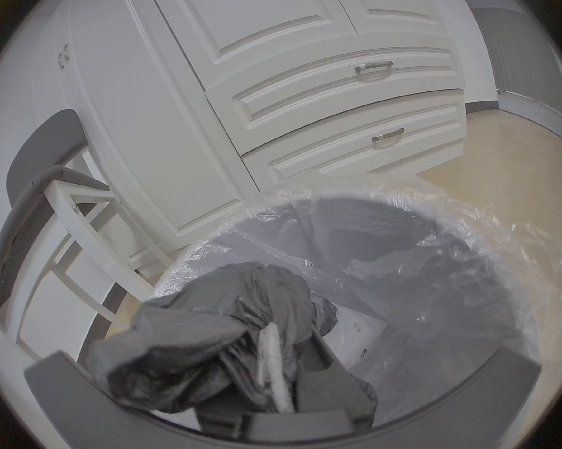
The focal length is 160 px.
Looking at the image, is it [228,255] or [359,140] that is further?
[359,140]

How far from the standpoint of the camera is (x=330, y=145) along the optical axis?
0.387 meters

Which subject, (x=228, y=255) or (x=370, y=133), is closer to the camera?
(x=228, y=255)

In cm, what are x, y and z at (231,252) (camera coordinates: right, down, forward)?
(-4.5, 2.6, 14.3)

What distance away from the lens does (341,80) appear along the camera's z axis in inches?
11.20

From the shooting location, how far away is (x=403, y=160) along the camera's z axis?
41.5 cm

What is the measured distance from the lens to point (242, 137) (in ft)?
1.175

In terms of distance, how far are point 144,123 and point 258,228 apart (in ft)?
1.568

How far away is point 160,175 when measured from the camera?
400mm

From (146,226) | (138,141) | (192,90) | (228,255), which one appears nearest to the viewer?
(228,255)

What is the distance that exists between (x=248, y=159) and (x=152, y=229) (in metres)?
0.455

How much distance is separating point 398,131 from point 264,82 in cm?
37.4

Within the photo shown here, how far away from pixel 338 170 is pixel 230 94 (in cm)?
33.6

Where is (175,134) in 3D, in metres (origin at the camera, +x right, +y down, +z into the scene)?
(-0.274, -0.235, 0.342)

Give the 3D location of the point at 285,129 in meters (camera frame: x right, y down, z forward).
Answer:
(0.012, -0.228, 0.354)

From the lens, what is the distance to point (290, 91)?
0.301m

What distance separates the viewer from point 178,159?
38.1 cm

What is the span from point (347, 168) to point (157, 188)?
0.576 meters

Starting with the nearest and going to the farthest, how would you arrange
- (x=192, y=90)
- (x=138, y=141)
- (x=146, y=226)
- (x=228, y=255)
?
(x=228, y=255)
(x=192, y=90)
(x=138, y=141)
(x=146, y=226)

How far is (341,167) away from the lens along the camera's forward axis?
421 mm

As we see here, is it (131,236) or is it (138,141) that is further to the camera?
(131,236)

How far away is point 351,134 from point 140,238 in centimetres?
72.3

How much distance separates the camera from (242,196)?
0.461 m
